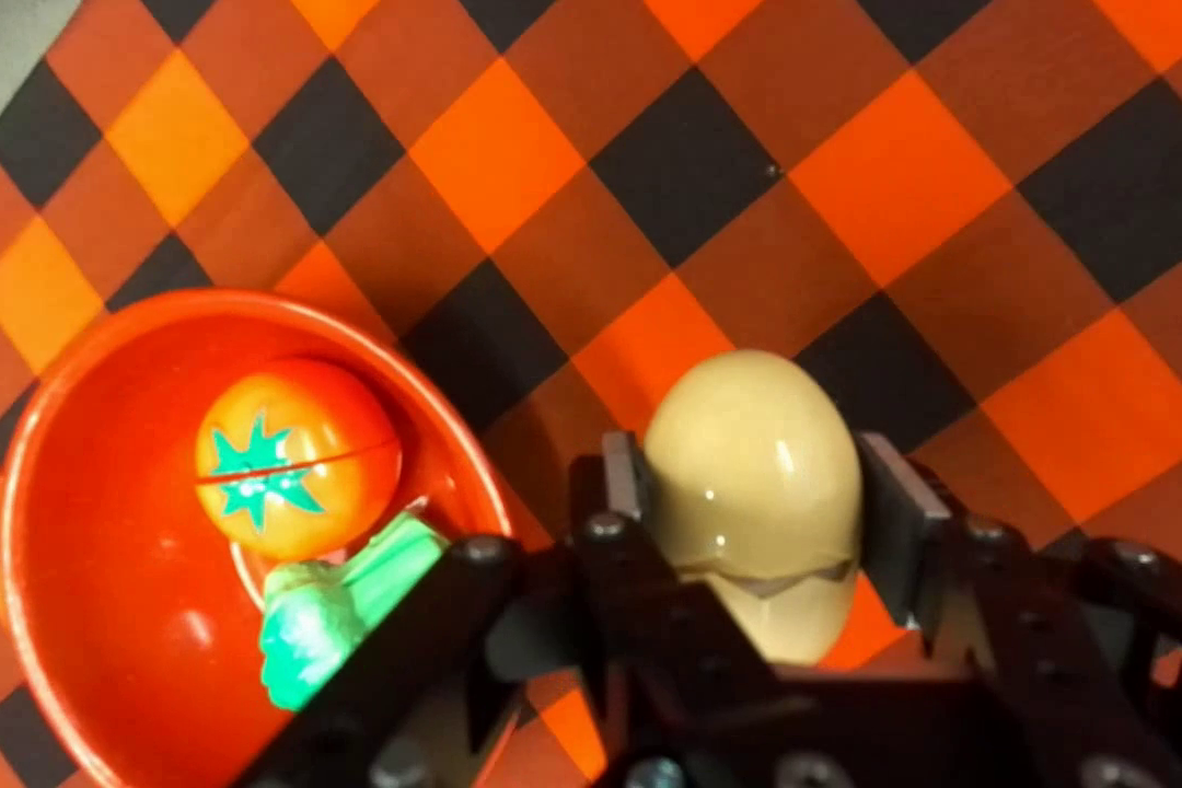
On the horizontal interval spanning the centers of the egg at 749,444 and the toy tomato at 297,436, which end, left or right, is the egg at 749,444 at?
A. left
B. right

B. right

Suppose this photo were printed on window glass so it reads correctly from indoors. Seen from indoors, is the toy tomato at 297,436 to the right or left of the egg at 749,444?
A. left
B. right

A. left

